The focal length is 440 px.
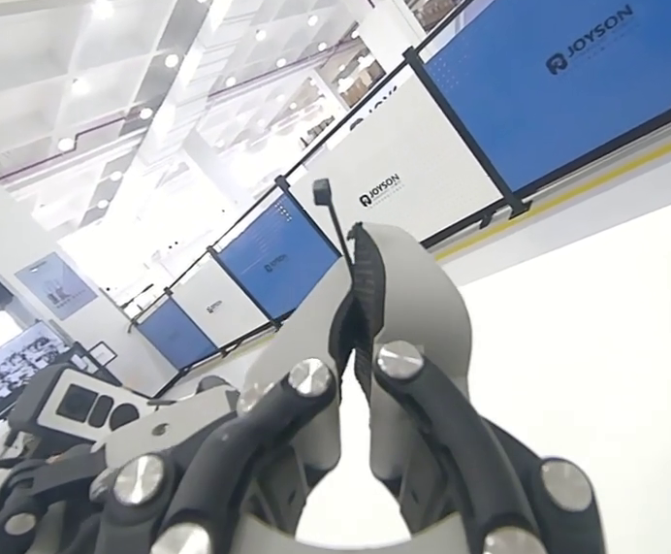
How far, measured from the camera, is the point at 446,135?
8.110 feet

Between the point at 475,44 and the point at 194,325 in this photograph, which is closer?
the point at 475,44

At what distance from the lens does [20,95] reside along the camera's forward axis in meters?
4.041

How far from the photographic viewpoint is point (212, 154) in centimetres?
583.8

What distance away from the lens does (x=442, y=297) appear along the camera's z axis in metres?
0.102

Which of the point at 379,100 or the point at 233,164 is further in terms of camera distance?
the point at 233,164

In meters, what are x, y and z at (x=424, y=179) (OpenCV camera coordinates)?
(0.585, -0.637, 2.703)

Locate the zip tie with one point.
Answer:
(325, 193)

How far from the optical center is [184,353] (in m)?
4.631

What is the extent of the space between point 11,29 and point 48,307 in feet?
6.912

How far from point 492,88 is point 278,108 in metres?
4.367

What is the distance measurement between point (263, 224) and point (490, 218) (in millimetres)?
1868

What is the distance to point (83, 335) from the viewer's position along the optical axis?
393.8 centimetres

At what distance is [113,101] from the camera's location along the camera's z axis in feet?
15.891

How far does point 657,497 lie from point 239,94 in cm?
629.0

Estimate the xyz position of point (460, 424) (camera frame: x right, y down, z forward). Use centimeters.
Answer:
(2.2, 2.6, 7.5)

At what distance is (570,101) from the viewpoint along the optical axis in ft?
6.310
